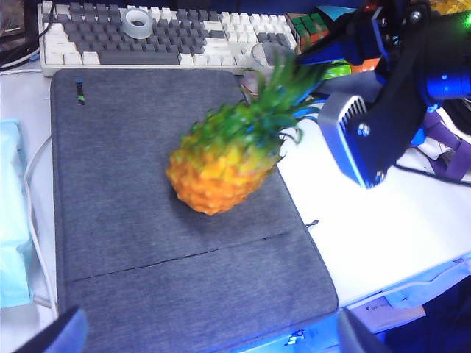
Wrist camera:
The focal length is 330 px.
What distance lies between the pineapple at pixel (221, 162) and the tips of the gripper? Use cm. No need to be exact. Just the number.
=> 22
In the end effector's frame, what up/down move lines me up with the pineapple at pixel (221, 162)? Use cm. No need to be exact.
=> down by 6
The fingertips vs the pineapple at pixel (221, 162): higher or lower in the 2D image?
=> lower
